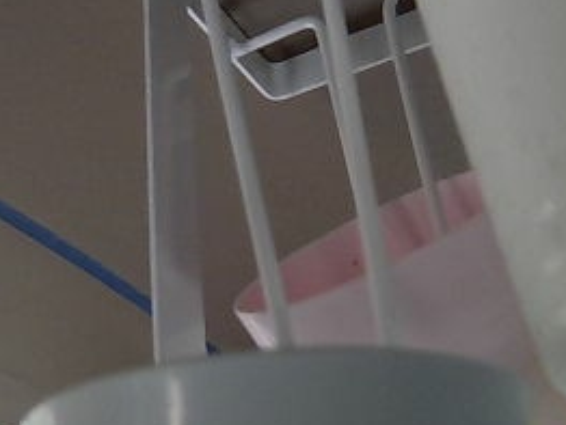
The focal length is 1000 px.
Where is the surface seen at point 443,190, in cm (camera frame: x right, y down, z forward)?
(4.2, -0.6, 27.0)

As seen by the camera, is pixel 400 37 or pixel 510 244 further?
pixel 400 37

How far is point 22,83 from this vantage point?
1.062 ft

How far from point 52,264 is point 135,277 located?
0.129ft

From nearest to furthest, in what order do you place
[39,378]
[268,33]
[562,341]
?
[562,341], [268,33], [39,378]

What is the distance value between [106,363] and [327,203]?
19.6 cm

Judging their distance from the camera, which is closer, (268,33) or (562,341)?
(562,341)

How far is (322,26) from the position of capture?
299 mm

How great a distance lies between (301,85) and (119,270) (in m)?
0.163

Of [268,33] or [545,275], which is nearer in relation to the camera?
[545,275]

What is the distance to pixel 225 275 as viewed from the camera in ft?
1.497

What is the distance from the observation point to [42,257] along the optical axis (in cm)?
42.9

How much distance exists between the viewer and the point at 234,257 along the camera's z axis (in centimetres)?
44.2

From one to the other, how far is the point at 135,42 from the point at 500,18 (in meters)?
0.192

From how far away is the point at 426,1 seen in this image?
15.7 centimetres

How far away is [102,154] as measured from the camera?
1.192 ft

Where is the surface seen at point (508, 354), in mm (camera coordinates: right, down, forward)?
(47, 30, 209)

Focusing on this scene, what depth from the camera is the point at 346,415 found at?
0.095 metres

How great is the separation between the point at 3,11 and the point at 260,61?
80 millimetres

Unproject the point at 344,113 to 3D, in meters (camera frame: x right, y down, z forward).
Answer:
(0.011, -0.017, 0.179)

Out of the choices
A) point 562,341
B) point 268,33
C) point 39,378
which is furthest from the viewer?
point 39,378

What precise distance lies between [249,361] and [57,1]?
0.721ft

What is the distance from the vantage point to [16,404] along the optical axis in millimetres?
590
